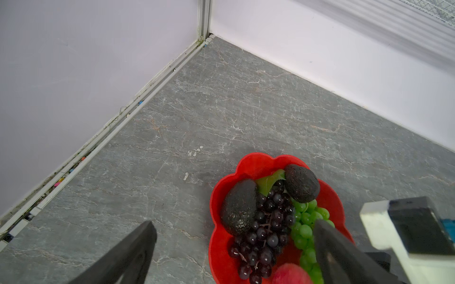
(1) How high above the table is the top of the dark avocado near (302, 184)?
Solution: ~3.9 in.
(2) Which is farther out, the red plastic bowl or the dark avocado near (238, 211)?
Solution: The red plastic bowl.
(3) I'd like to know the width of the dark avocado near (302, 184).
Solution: ~2.0 in.
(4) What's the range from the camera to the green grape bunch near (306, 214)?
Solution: ~11.0 in.
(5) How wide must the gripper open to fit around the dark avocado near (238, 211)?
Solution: ~2.1 in.
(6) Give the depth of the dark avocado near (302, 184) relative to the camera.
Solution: ~10.0 in.
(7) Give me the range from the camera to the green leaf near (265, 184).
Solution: ~11.1 in.
